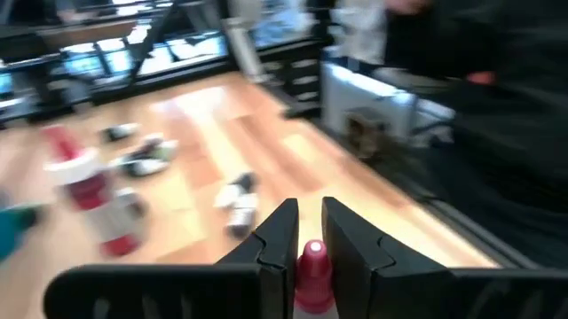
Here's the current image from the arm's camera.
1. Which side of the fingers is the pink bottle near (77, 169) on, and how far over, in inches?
6.2 inches to the left.
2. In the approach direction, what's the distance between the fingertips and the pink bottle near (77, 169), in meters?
Around 0.091 meters.
